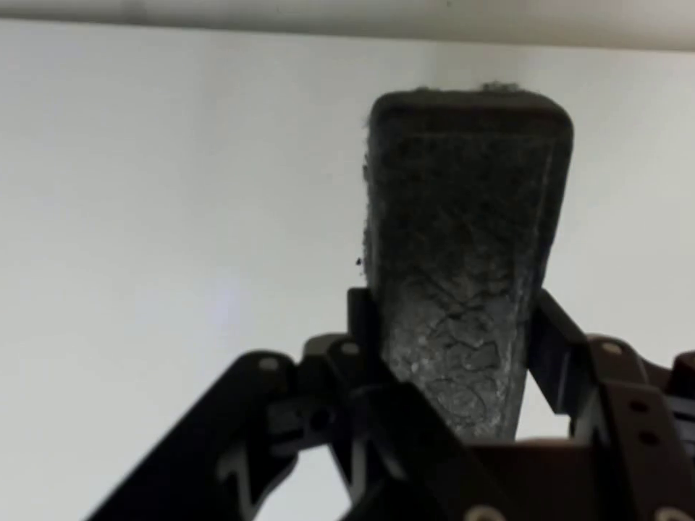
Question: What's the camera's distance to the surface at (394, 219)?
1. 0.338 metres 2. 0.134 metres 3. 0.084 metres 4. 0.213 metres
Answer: 2

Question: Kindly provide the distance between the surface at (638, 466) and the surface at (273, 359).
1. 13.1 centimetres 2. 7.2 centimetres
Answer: 2

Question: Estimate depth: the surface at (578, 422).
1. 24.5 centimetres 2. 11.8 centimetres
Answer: 2

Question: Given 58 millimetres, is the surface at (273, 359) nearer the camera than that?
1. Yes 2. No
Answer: 2

